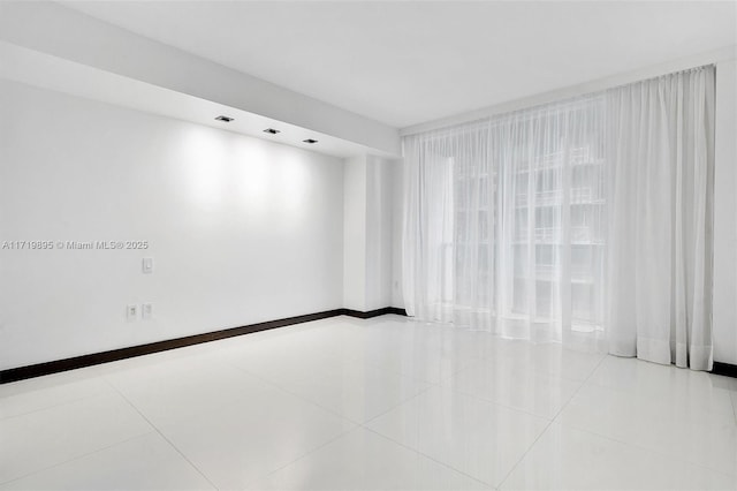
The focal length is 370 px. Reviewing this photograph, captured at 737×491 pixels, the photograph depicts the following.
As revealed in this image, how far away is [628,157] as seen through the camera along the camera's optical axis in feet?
11.5

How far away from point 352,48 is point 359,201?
8.04 feet

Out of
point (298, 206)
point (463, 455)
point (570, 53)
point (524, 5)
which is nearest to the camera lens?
point (463, 455)

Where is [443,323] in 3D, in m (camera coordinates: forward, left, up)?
(4.91, -1.01, -1.04)

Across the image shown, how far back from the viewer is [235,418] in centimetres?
222

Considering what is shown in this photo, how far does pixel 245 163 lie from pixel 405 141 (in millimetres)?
2339

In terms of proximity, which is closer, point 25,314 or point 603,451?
point 603,451

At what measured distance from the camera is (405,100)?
4250mm

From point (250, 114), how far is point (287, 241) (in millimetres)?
1720

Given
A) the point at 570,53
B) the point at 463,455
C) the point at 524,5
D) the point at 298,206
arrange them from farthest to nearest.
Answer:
the point at 298,206 > the point at 570,53 > the point at 524,5 > the point at 463,455

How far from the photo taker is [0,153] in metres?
2.77

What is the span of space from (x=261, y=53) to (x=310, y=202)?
85.7 inches

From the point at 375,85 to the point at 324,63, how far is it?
68cm

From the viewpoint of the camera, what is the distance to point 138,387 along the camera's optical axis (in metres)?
2.70

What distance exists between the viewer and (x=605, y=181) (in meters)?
3.66

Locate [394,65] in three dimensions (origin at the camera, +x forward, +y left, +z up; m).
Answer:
(3.37, -0.24, 1.66)

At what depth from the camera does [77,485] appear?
1606 millimetres

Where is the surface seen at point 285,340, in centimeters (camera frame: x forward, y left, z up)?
(407, 93, -106)

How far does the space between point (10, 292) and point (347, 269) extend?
3.61m

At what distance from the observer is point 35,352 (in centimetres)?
291

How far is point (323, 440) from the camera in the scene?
1975mm

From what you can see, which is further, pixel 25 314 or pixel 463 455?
pixel 25 314

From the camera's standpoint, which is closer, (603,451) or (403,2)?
(603,451)
